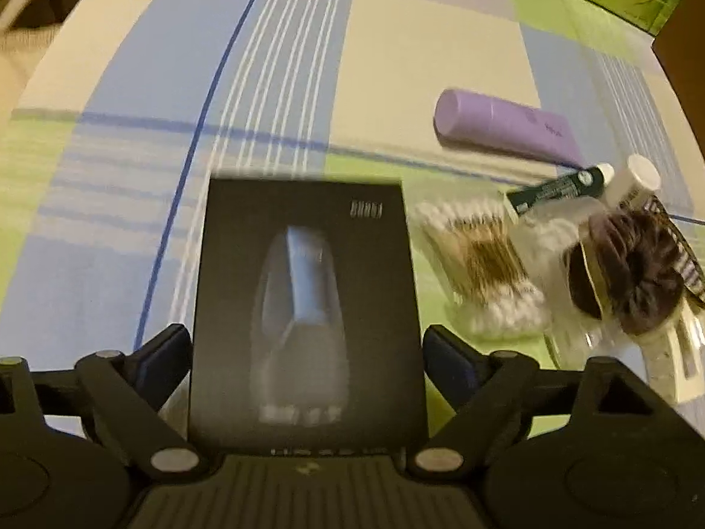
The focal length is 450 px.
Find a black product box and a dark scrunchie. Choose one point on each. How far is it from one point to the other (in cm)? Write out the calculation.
Black product box: at (308, 360), depth ~ 13.0 cm
Dark scrunchie: at (637, 253), depth ~ 15.7 cm
Difference in the image plane ~ 14.4 cm
Depth difference = 15.7 - 13.0 = 2.7 cm
Total distance = sqrt(difference in the image plane**2 + depth difference**2) = sqrt(14.4**2 + 2.7**2) = 14.7 cm
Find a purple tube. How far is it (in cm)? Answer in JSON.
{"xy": [466, 116], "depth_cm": 23.0}
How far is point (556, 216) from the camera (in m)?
0.213
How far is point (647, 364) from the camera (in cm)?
19.1
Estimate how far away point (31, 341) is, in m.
0.172
